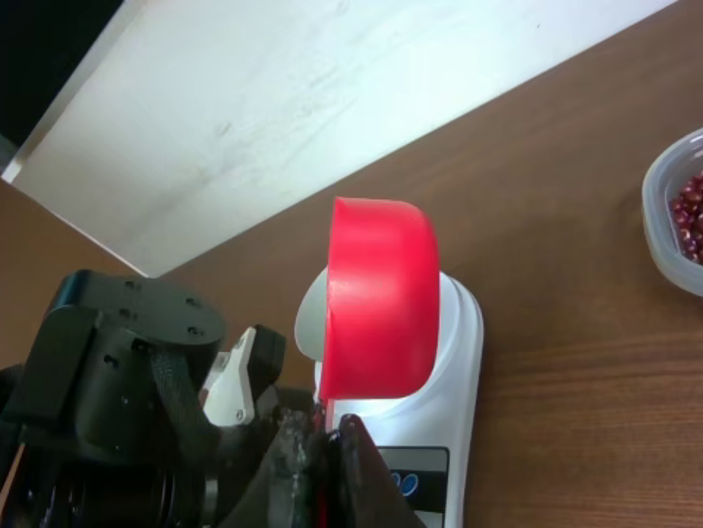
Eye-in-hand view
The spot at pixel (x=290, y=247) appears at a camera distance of 724 mm.
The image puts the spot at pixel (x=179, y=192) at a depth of 884 mm.
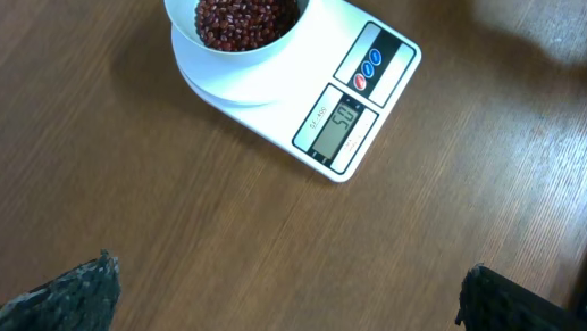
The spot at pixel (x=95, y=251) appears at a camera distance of 345 mm.
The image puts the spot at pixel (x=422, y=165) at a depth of 345 mm.
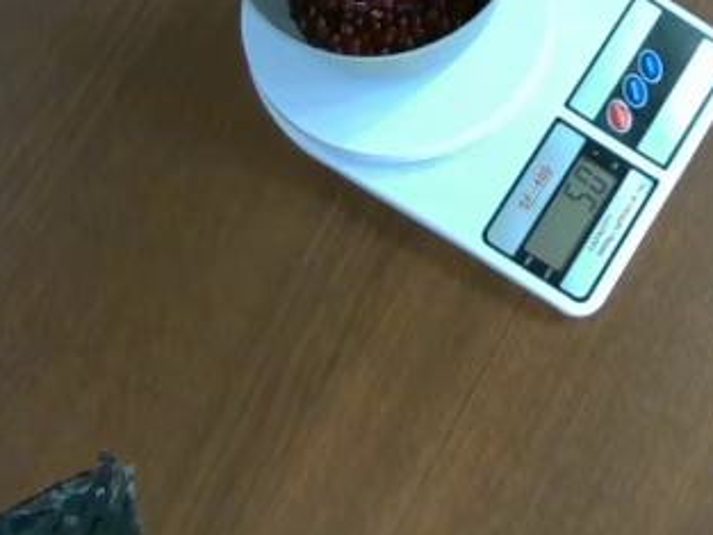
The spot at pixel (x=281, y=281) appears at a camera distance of 366 mm.
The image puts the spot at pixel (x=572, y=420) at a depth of 325 mm.
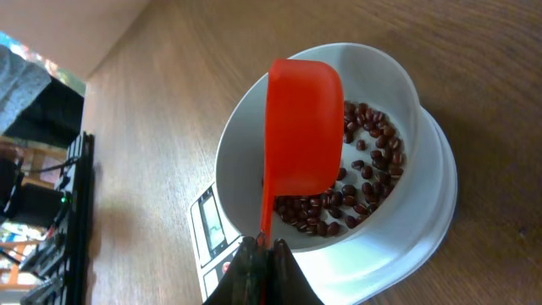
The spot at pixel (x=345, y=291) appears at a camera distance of 160 mm.
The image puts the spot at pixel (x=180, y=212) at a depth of 318 mm.
